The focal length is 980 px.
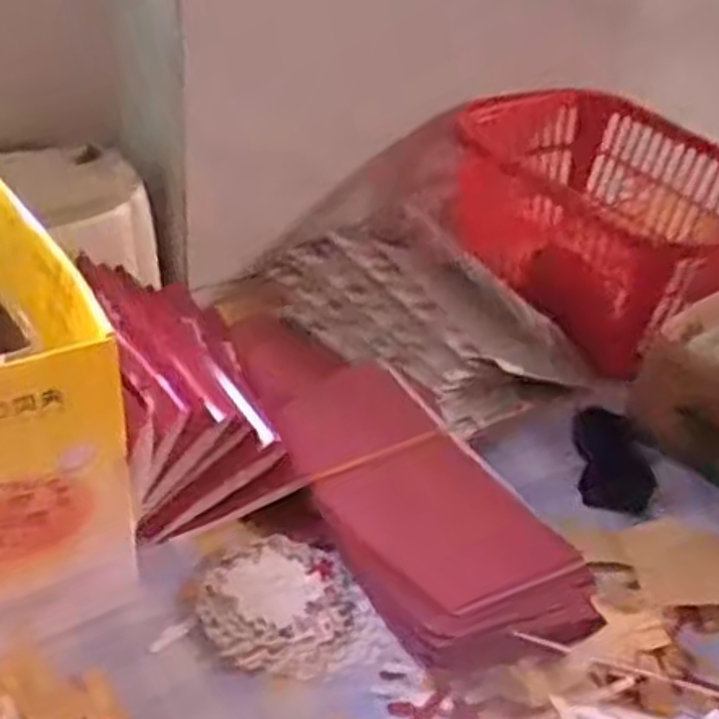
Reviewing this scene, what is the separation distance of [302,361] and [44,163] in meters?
0.203

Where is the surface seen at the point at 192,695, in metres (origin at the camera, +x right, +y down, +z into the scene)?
(-0.075, 0.152, 0.425)

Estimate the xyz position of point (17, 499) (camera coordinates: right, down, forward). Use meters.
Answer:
(-0.138, 0.056, 0.381)

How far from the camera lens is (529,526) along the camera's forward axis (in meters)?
0.527

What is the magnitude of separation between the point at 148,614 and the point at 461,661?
0.493ft

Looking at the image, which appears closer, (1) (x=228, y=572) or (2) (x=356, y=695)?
(2) (x=356, y=695)

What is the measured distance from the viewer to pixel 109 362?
1.256 ft

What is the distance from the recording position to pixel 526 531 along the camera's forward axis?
1.729ft

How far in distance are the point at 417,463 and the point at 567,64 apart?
1.863ft

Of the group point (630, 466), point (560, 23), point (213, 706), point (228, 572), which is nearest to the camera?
point (213, 706)

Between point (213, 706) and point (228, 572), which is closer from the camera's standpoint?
point (213, 706)

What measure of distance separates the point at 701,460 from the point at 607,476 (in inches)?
2.42

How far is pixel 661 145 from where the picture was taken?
0.735 meters

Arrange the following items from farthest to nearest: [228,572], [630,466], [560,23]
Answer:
1. [560,23]
2. [630,466]
3. [228,572]

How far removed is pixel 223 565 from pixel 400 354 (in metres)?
0.201

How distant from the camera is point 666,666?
461 millimetres

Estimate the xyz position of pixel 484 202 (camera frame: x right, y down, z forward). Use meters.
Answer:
(0.084, -0.105, 0.702)

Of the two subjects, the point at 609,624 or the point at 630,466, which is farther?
the point at 630,466

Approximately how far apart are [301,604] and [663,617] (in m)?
0.176

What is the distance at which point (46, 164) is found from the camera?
613 millimetres

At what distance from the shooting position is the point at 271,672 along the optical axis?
44.1 centimetres

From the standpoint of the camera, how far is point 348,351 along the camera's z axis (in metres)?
0.640

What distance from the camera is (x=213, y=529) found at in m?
0.503
